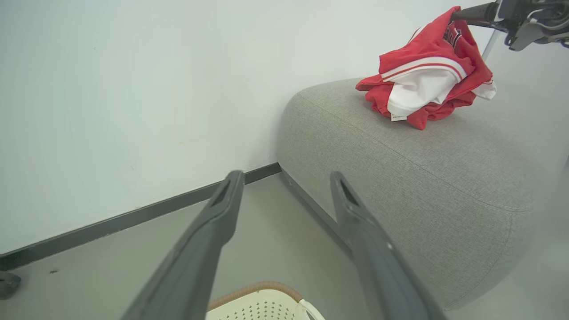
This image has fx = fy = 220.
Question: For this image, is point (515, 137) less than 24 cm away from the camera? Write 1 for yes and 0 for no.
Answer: 0

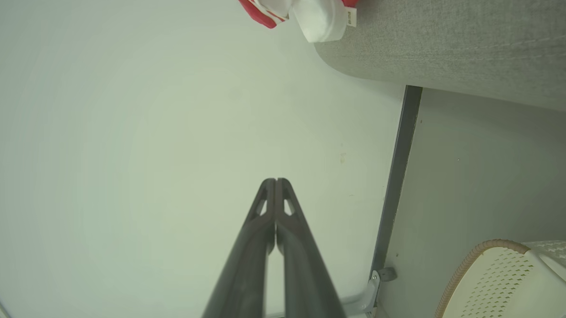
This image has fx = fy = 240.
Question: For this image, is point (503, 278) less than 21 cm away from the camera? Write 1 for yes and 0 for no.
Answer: 0

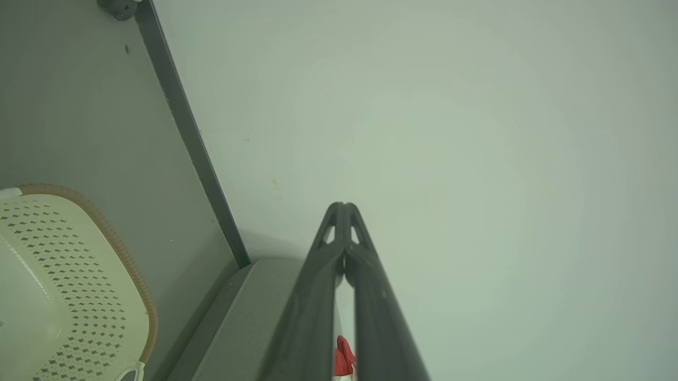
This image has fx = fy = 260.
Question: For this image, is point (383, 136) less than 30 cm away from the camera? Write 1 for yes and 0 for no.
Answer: 0

